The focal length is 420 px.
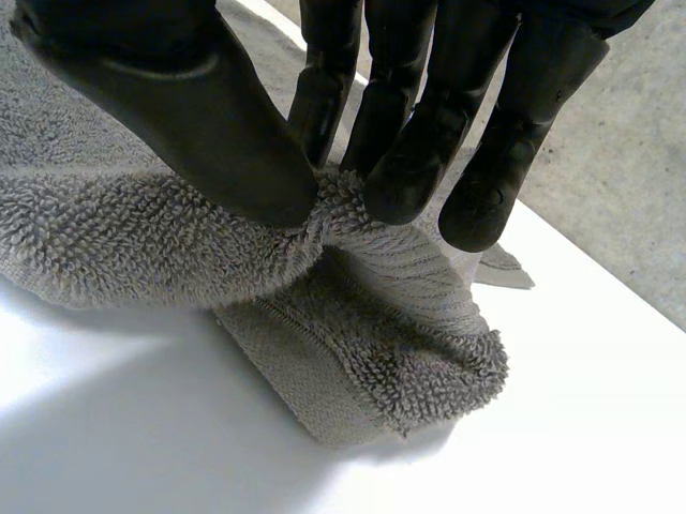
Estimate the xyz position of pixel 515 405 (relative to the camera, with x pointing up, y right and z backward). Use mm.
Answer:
(-107, 124, -296)

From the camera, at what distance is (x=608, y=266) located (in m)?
0.58

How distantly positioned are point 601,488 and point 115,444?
0.30 m

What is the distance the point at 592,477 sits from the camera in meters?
0.29

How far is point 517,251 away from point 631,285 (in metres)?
0.23

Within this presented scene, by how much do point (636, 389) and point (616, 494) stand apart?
0.444 ft

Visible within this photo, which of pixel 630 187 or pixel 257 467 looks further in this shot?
pixel 630 187

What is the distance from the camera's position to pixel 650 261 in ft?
1.80

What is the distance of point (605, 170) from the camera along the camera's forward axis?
55.5cm

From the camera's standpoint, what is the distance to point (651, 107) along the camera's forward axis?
516mm

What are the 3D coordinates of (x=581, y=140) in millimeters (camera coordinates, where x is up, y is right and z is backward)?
(152, 325, -562)

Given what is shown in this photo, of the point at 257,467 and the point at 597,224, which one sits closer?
the point at 257,467

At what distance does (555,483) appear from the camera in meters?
0.27

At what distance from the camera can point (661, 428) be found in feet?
1.19

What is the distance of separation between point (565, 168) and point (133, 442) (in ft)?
1.97

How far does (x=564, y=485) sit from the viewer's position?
0.886 ft

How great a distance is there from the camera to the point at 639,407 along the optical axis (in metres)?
0.37

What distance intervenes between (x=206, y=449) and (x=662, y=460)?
1.181ft

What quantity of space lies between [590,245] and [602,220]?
39 millimetres

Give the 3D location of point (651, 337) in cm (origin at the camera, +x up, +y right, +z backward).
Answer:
(-9.6, 35.5, -47.6)
